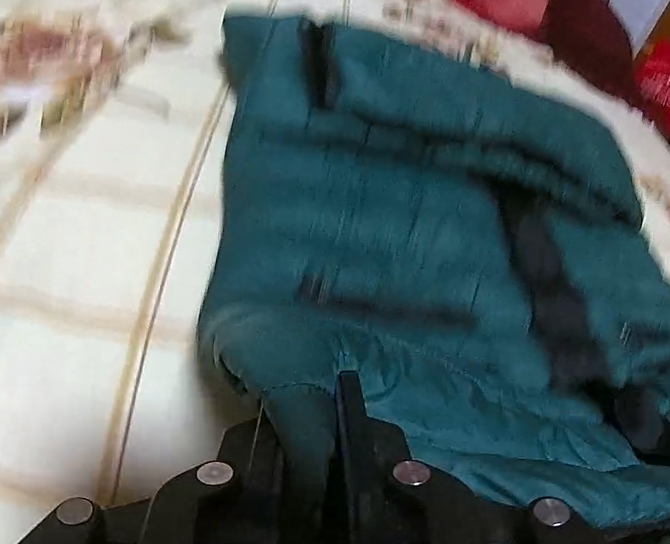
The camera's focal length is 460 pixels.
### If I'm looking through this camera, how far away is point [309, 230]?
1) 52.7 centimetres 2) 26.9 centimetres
2

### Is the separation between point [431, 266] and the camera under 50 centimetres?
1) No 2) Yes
2

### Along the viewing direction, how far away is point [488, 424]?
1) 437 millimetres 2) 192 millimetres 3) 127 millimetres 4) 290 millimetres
2

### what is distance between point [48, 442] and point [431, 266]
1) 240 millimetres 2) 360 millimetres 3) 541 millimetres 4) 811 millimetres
1

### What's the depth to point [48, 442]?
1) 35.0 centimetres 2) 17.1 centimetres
2

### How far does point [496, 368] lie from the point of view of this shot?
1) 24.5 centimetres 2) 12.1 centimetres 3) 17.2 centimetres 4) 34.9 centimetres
1

